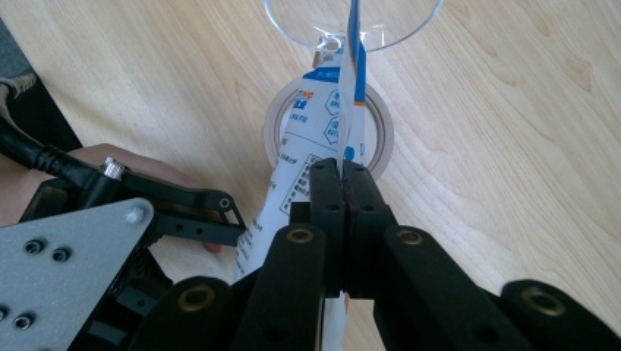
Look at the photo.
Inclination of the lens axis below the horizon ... 85°
